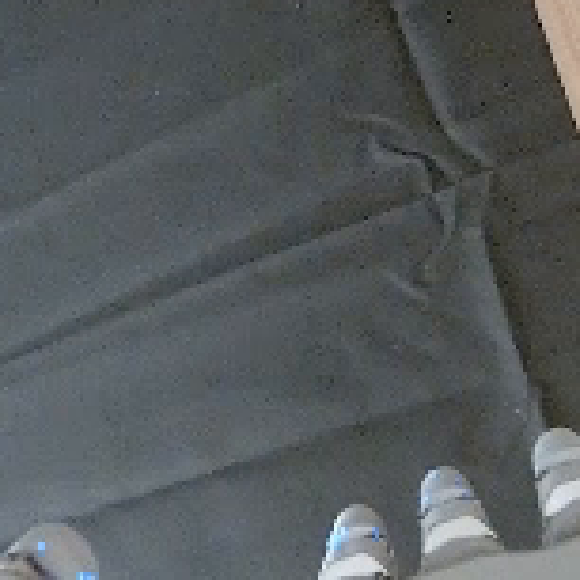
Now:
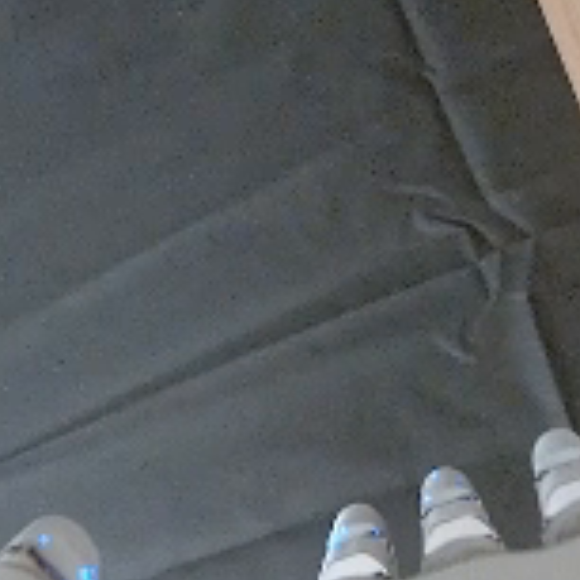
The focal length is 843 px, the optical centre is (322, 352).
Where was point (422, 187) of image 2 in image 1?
[379, 116]
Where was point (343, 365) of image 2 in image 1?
[292, 300]
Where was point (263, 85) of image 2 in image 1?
[215, 1]
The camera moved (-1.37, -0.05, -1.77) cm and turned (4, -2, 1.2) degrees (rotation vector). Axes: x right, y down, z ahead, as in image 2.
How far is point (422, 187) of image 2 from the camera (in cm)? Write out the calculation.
In image 1: (379, 116)
Lens distortion: small, but non-square pixels can throw off triangulation
Depth by eye ≈ 56.1 cm
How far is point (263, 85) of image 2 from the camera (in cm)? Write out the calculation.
In image 1: (215, 1)
Lens distortion: small, but non-square pixels can throw off triangulation
Depth by eye ≈ 60.4 cm
